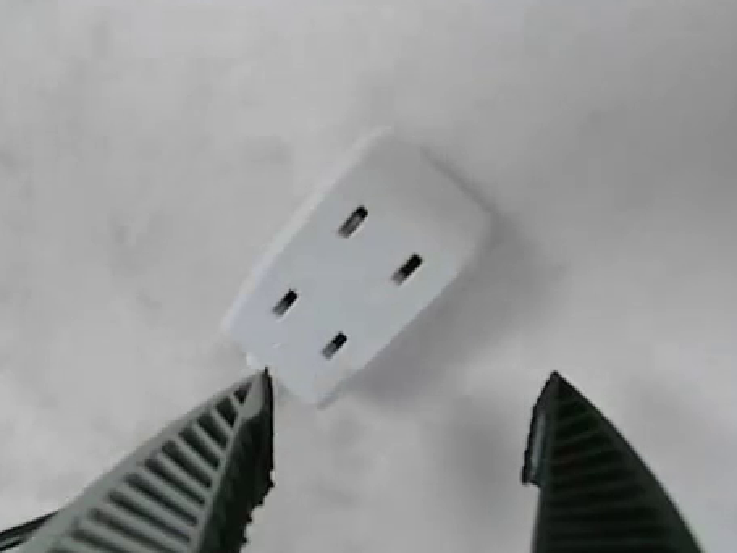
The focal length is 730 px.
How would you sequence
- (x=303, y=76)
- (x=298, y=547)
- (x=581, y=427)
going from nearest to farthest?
(x=581, y=427)
(x=303, y=76)
(x=298, y=547)

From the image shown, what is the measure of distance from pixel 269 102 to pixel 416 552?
10.9cm

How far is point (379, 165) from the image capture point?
140mm

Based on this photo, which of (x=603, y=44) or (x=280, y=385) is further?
(x=280, y=385)

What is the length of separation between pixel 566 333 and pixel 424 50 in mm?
62

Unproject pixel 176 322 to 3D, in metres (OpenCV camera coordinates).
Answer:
(-0.044, 0.011, 0.167)

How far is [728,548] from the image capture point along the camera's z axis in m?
0.158

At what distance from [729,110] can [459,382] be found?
7.2cm

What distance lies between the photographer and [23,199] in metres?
0.164

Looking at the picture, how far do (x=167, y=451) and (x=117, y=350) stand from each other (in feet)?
0.247

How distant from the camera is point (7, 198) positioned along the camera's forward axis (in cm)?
16.5

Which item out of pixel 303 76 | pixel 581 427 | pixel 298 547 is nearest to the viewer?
pixel 581 427

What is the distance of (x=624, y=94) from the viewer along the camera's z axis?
132 millimetres

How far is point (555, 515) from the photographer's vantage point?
0.315 feet

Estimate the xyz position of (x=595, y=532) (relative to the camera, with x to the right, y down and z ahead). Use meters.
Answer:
(0.028, 0.031, 0.093)

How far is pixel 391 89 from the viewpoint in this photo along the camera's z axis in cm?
14.0

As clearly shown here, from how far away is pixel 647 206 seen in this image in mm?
138

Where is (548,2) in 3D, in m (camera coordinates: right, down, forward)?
(0.031, -0.048, 0.129)

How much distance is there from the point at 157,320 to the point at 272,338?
0.034 meters

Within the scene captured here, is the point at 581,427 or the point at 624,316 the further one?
the point at 624,316

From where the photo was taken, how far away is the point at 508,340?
152 millimetres

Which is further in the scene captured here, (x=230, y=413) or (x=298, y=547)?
(x=298, y=547)
